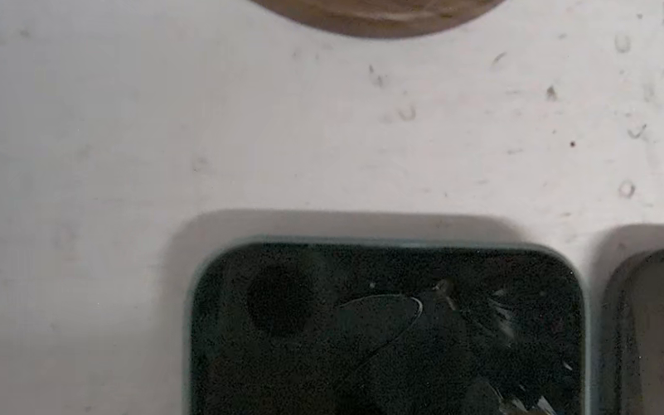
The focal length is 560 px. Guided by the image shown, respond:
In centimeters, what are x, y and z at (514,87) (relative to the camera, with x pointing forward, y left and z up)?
(11.5, -3.7, 2.2)

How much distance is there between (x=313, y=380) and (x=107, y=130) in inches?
2.10

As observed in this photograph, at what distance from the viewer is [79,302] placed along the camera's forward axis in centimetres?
9.9

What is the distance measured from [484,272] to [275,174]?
0.041m

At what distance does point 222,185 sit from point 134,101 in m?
0.019

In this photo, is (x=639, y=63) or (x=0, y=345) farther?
(x=639, y=63)

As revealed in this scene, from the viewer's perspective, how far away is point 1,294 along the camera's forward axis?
0.322ft

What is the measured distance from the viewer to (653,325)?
0.101m

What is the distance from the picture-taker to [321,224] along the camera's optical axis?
0.348ft

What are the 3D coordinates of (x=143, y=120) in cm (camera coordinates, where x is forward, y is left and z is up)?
(10.6, 3.2, 1.3)

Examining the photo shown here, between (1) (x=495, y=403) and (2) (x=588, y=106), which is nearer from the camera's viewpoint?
(1) (x=495, y=403)

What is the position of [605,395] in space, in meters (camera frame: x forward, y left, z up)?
(0.101, -0.054, -0.035)

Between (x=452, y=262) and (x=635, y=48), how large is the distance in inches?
2.51

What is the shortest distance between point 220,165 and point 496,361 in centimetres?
5.9

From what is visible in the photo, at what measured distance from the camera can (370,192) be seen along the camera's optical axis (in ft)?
0.354

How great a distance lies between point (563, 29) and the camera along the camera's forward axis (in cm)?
11.8

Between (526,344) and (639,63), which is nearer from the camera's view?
(526,344)

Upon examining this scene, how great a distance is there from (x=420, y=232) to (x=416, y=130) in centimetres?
1.8

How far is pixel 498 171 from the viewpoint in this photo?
4.39 inches

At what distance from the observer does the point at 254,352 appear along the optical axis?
90 mm

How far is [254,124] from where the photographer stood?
0.108 metres
